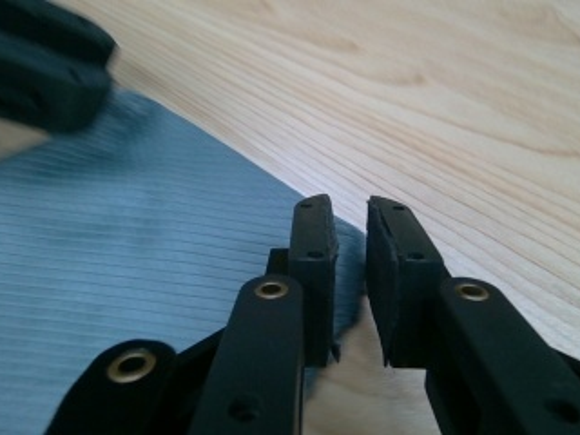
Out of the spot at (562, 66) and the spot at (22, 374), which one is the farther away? the spot at (562, 66)
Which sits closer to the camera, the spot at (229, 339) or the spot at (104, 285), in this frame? the spot at (229, 339)
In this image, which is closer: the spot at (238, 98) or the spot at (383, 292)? the spot at (383, 292)
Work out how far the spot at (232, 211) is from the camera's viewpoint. 5.2 in
